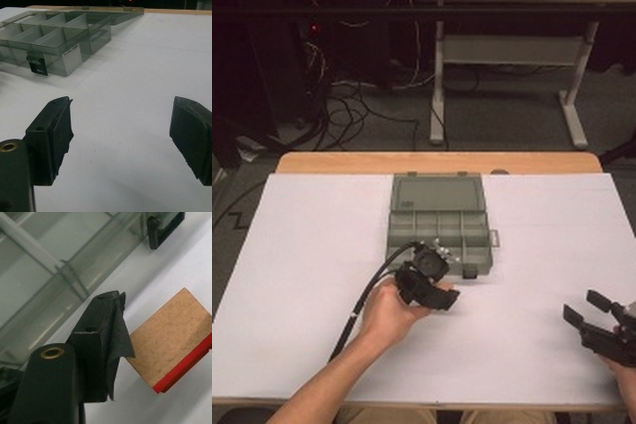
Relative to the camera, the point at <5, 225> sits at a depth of 0.133 m.
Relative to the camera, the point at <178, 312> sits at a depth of 0.084 m.
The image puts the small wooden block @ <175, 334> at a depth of 0.083 m.
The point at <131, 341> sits 0.086 m from the camera.
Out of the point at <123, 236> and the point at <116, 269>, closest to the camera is the point at <123, 236>.
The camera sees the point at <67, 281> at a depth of 0.110 m.
